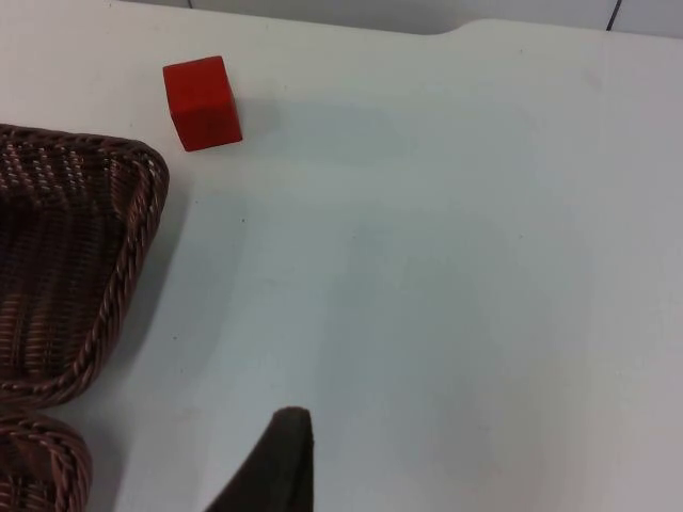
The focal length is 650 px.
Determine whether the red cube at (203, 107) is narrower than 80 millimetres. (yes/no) yes
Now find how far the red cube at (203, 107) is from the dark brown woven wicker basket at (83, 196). 113 millimetres
